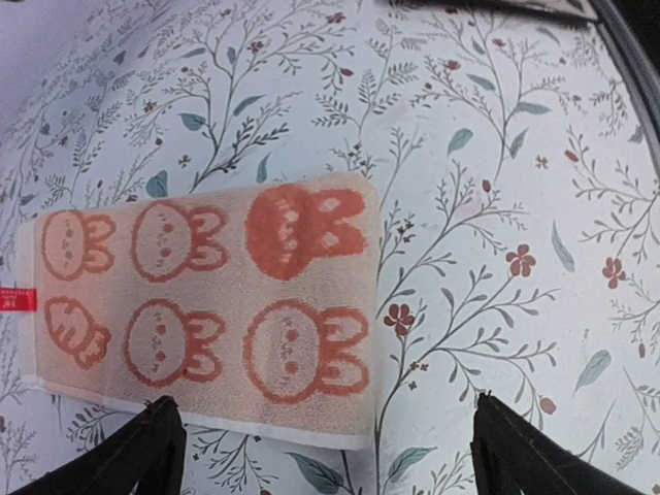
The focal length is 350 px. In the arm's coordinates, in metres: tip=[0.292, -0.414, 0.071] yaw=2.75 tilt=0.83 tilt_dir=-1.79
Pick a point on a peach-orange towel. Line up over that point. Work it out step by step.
Peach-orange towel: pixel (225, 301)
Spot straight below the gripper: (348, 407)
Error right in the picture ≈ -0.064 m
Error up in the picture ≈ 0.049 m
Picture right, in the arm's axes = (cos(yaw), sin(yaw)) = (cos(2.75), sin(2.75)) = (-0.924, 0.382)
Picture up, in the arm's axes = (-sin(yaw), cos(yaw)) = (-0.382, -0.924)
Move = error right × picture right + error up × picture up = -0.064 × (-0.924, 0.382) + 0.049 × (-0.382, -0.924) = (0.040, -0.070) m
New position = tip + move = (0.292, -0.414) + (0.040, -0.070) = (0.332, -0.484) m
Distance to move = √(0.040² + (-0.070)²) = 0.081 m
Lined up already (within 0.02 m)? 0.081 ≥ 0.02, so no
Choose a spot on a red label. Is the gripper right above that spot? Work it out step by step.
Red label: pixel (26, 299)
Spot straight below the gripper: (348, 407)
Error right in the picture ≈ -0.214 m
Error up in the picture ≈ 0.044 m
Picture right, in the arm's axes = (cos(yaw), sin(yaw)) = (cos(2.75), sin(2.75)) = (-0.924, 0.382)
Picture up, in the arm's axes = (-sin(yaw), cos(yaw)) = (-0.382, -0.924)
Move = error right × picture right + error up × picture up = -0.214 × (-0.924, 0.382) + 0.044 × (-0.382, -0.924) = (0.181, -0.122) m
New position = tip + move = (0.292, -0.414) + (0.181, -0.122) = (0.473, -0.536) m
Distance to move = √(0.181² + (-0.122)²) = 0.218 m
Lined up (within 0.02 m)? 0.218 ≥ 0.02, so no
